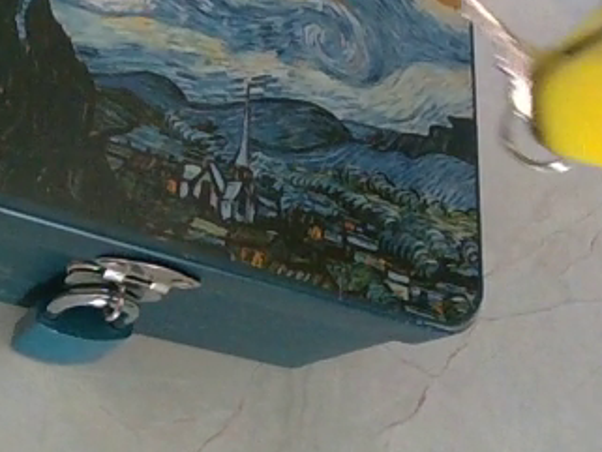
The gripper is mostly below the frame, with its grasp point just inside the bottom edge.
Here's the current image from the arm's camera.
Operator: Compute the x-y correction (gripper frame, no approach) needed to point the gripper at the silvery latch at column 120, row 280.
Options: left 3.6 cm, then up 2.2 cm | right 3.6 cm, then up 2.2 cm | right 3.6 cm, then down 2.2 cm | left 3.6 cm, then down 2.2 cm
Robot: left 3.6 cm, then down 2.2 cm
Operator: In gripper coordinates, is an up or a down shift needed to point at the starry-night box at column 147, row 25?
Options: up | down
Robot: up
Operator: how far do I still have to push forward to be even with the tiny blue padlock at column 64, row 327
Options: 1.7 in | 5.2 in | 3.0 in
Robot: 3.0 in
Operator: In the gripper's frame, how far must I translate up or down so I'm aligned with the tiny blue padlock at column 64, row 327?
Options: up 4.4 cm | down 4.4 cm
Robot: down 4.4 cm
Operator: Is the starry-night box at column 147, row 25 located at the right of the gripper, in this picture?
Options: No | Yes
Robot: No
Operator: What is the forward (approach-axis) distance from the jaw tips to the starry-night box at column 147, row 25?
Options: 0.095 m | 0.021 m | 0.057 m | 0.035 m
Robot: 0.095 m
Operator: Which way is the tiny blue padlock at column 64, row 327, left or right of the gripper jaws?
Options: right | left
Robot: left
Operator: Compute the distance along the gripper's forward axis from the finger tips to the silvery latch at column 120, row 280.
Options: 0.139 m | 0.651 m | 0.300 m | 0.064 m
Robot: 0.064 m
